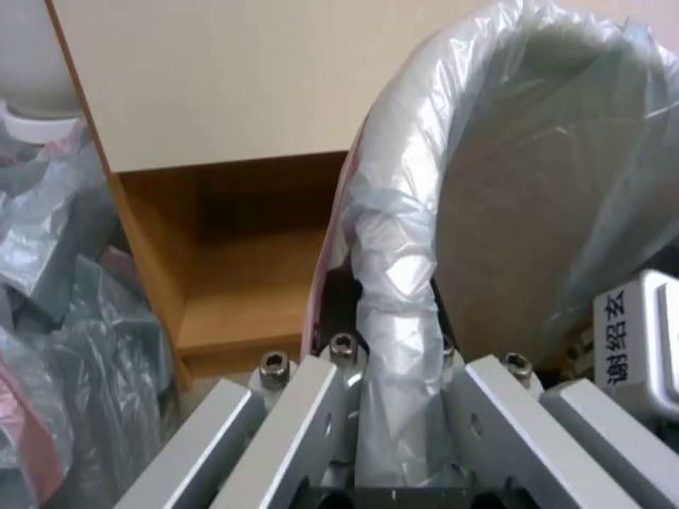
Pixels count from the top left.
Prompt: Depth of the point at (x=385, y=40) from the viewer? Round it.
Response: 0.30 metres

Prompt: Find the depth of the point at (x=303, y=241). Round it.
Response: 0.59 metres

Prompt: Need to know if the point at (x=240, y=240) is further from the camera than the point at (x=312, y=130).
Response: yep

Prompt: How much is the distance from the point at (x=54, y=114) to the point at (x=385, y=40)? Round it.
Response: 0.91 metres

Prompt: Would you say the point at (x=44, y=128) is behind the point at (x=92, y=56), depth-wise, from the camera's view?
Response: yep

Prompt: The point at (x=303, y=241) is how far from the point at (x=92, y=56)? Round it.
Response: 0.36 metres

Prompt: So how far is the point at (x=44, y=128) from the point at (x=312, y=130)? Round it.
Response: 0.87 metres

